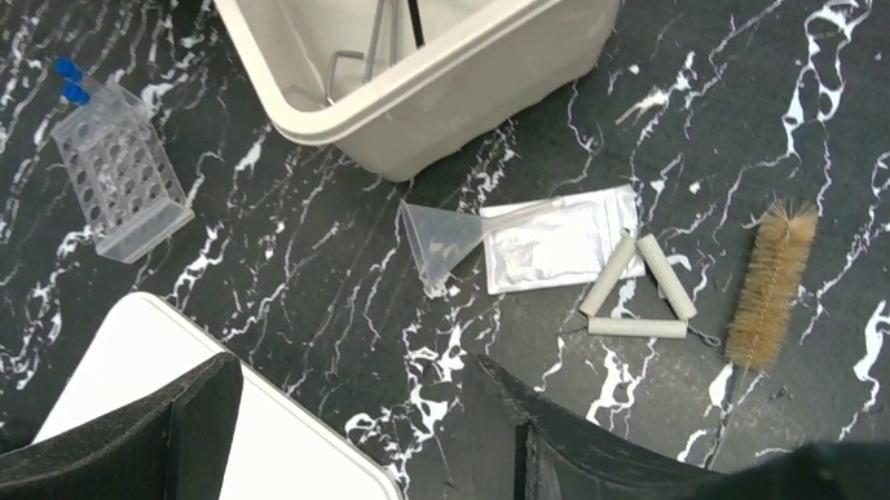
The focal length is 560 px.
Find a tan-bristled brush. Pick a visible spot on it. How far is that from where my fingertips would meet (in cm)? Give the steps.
Where the fingertips would meet: pixel (347, 365), depth ~ 14.9 cm
Tan-bristled brush: pixel (785, 231), depth ~ 30.7 cm
Forward = object depth - fingertip depth = 30.7 - 14.9 = 15.8 cm
Right of the fingertips ~ 23.4 cm
Down from the fingertips ~ -5.5 cm
Straight-line distance = sqrt(forward**2 + right**2 + down**2) = sqrt(15.8**2 + 23.4**2 + (-5.5)**2) = 28.8 cm
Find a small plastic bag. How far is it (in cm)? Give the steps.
Pixel: (546, 253)
Opposite edges: (485, 256), (636, 228)
Span in pixels = sqrt((636 - 485)**2 + (256 - 228)**2) = 154 px
Real span ~ 9.6 cm
Distance from the camera = focal length * real span / span in pixels = 560 * 9.6 / 154 = 34.9 cm
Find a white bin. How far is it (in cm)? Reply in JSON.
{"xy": [515, 34], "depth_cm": 27.4}
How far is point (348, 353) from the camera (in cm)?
40.2
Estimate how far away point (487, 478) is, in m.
0.125
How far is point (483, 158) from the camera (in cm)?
39.4
